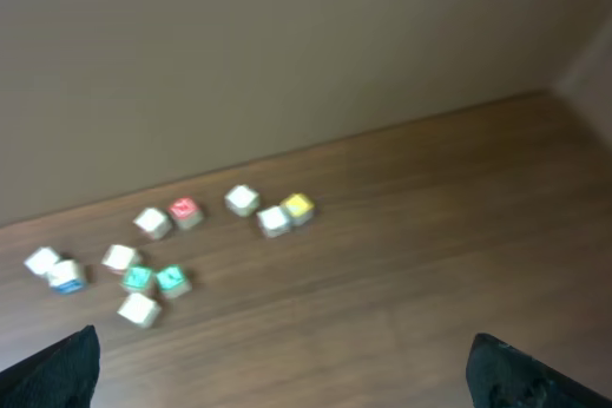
[request] In a selfie-style mirrored version of this photo, is the pale wooden cube at pixel [153, 223] on the left side?
[reply] No.
[request] Before grasping, the arm should get the cat cube at pixel [140, 308] into the image centre. Should the camera yaw left or right?
[reply] Left.
[request] Would the pale wooden cube at pixel [153, 223] be on the left or right hand side of a person looking over the camera's shoulder?
[reply] Left.
